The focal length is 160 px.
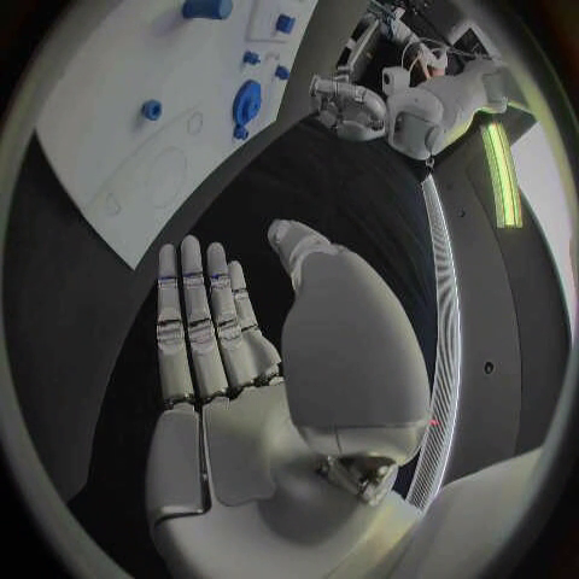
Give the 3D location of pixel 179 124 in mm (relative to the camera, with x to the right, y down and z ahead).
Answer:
(-113, -141, 118)

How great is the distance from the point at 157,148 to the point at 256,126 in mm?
235

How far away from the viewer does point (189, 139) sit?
147mm

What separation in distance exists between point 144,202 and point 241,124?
175mm

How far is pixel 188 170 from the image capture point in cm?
18.1

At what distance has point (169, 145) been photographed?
124mm

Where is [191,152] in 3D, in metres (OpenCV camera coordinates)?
(-0.122, -0.143, 0.164)

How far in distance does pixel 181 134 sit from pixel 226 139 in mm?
106

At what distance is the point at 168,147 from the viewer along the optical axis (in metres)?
0.12

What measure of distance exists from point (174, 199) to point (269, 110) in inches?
10.12

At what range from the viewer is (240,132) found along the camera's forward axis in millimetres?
219

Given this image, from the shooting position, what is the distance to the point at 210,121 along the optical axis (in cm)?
15.8

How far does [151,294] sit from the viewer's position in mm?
239

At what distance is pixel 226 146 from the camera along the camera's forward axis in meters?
0.23

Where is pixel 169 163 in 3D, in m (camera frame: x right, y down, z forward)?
(-0.134, -0.117, 0.140)

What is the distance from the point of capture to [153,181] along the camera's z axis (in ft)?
0.43
